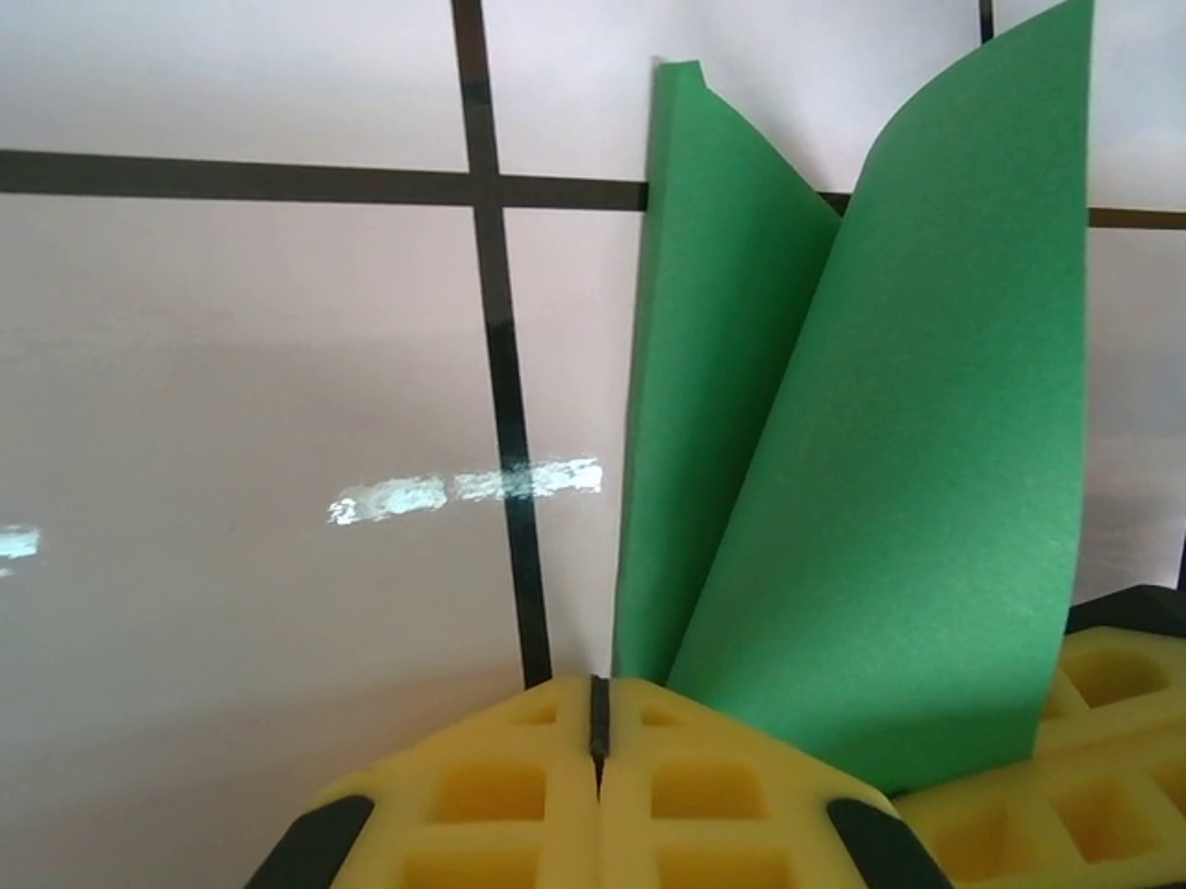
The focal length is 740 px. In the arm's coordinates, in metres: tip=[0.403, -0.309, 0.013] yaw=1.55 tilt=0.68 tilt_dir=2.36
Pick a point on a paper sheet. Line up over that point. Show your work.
Paper sheet: pixel (871, 465)
Spot straight below the gripper: (588, 707)
Error right in the image ≈ 0.021 m
Error up in the image ≈ 0.032 m
Image right, in the arm's axes = (cos(yaw), sin(yaw)) = (cos(1.55), sin(1.55)) = (0.021, 1.000)
Image up, in the arm's axes = (-sin(yaw), cos(yaw)) = (-1.000, 0.021)
Move = error right × image right + error up × image up = 0.021 × (0.021, 1.000) + 0.032 × (-1.000, 0.021) = (-0.032, 0.022) m
New position = tip + move = (0.403, -0.309) + (-0.032, 0.022) = (0.371, -0.287) m
Distance to move = √((-0.032)² + 0.022²) = 0.039 m
Lined up to begin with (within 0.02 m)? 0.039 ≥ 0.02, so no
